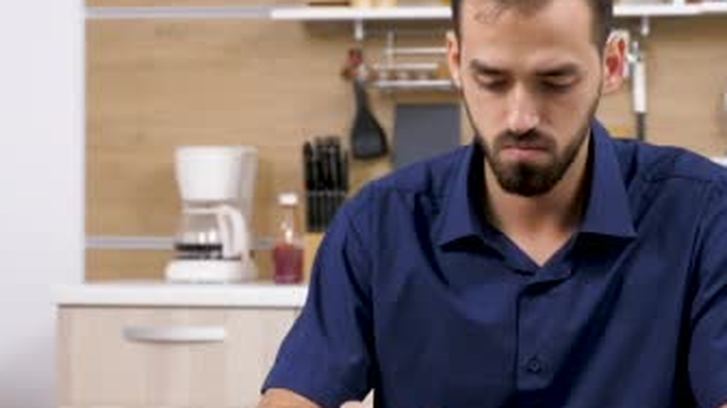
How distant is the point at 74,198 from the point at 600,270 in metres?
2.66

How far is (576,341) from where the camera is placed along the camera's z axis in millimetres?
1903

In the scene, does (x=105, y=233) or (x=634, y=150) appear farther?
(x=105, y=233)

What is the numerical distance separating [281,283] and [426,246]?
205cm

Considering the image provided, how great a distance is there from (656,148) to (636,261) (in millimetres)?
164

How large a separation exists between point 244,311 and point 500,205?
6.05 ft

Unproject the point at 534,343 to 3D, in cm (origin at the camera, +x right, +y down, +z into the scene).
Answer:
(17, 14, 191)

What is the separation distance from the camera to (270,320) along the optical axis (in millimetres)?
3744

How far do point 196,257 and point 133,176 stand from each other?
0.44 m

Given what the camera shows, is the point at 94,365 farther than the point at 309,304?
Yes

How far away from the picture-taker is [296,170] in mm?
4311

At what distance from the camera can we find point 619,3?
4.13 m

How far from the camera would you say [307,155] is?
13.7 ft

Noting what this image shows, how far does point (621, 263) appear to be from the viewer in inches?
75.6

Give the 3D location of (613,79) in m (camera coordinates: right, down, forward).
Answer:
(0.26, -0.13, 1.96)

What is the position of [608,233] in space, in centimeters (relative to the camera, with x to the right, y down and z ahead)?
(25, 3, 191)

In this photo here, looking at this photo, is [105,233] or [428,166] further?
[105,233]

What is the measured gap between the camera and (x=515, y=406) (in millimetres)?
1932

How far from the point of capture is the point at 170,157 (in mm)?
4374

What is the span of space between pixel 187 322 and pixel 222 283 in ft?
0.55

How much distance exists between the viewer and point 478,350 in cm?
193
